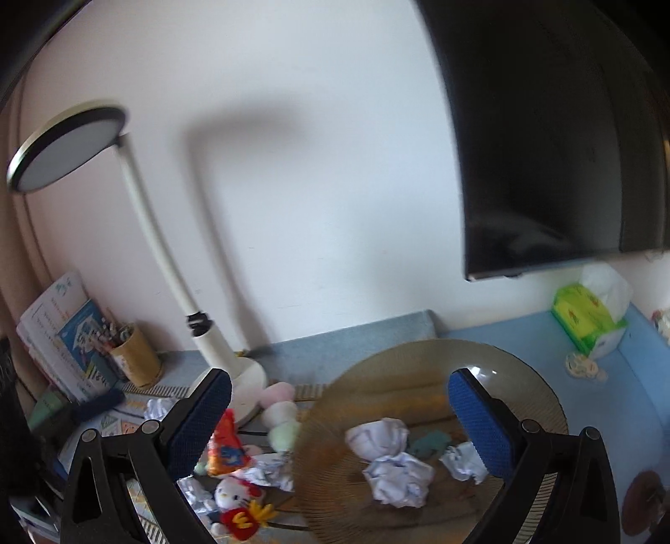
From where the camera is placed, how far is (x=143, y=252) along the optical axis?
0.391 m

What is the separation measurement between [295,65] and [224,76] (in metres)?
0.102

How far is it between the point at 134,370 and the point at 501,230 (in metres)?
0.684

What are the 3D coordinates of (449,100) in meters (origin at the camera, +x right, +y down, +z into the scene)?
(0.103, -0.171, 0.177)

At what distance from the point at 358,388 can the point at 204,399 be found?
10.30 inches

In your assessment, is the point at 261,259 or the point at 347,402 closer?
the point at 347,402

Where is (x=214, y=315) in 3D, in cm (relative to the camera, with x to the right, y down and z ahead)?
(-23.1, 5.5, 44.6)

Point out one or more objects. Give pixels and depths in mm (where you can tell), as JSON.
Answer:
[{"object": "red snack packet", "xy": [226, 443]}, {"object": "small teal scrap", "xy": [429, 440], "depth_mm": 243}, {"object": "pastel plush stick", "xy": [280, 414], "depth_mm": 322}, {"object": "worktop", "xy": [628, 402]}, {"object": "brown ribbed bowl", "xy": [540, 402], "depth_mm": 201}, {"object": "white cat plush", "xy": [234, 498]}]

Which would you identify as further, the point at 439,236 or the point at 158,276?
the point at 158,276

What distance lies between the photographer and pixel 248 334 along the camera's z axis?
0.464 m

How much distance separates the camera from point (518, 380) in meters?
0.238

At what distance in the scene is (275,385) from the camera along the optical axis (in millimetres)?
375

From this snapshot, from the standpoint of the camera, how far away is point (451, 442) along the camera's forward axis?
24.0 centimetres

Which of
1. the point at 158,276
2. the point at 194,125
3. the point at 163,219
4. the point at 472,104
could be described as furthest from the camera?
the point at 158,276

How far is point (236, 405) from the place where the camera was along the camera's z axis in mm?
366

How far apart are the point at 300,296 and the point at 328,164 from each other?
0.208m

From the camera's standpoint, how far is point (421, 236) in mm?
347

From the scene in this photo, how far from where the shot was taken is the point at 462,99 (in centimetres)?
17.3
